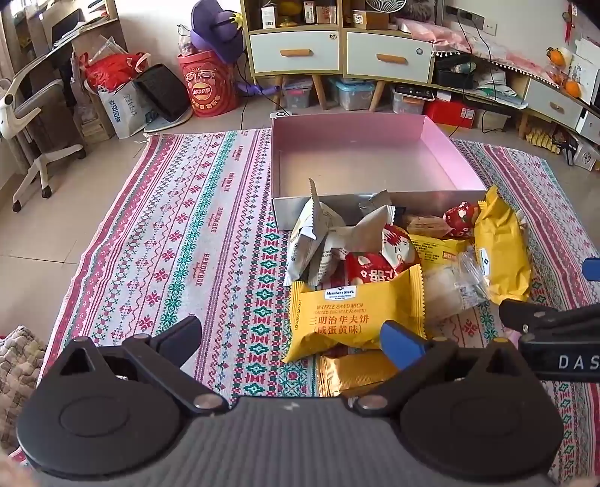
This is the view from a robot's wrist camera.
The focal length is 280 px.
In the real scene, the gold packet located at (356, 371) and the tall yellow bag located at (502, 255) are separated by 15.5 centimeters, point to point.
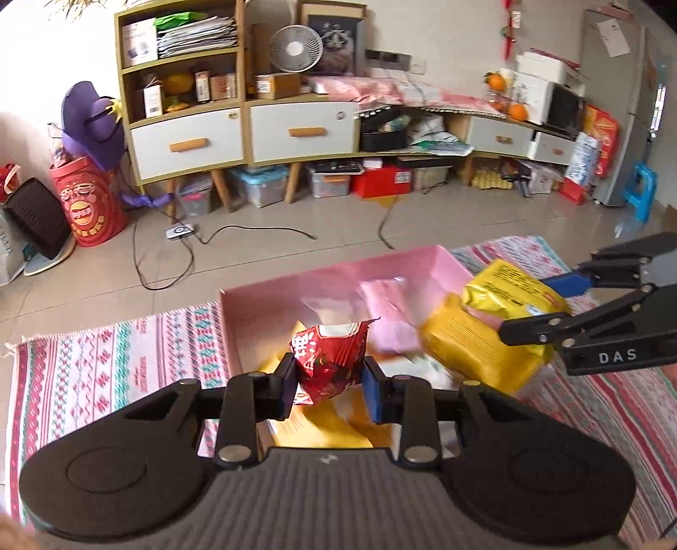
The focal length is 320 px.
In the real scene, the red packet located at (328, 364) and the pink box located at (339, 271) are separated by 19.4 centimeters, point to point.
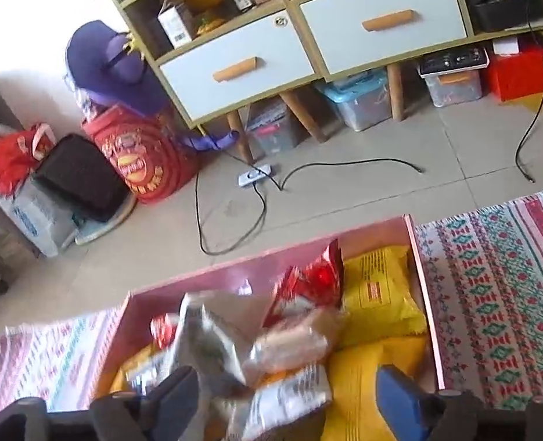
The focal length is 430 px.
In the real scene, the pastry located at (293, 341) and the box located at (427, 298) are separated by 8.0 centimeters, point to point.
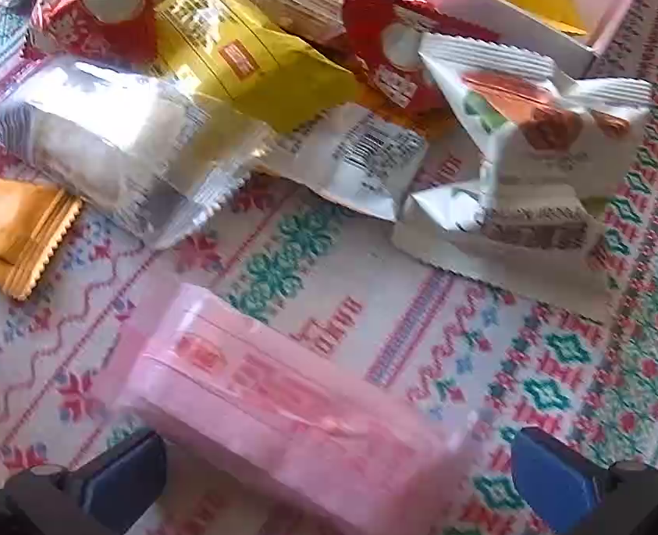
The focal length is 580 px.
In the real scene, the point at (214, 17) and the pink packet located at (281, 410) are separated by 13.3 centimeters, point to point.
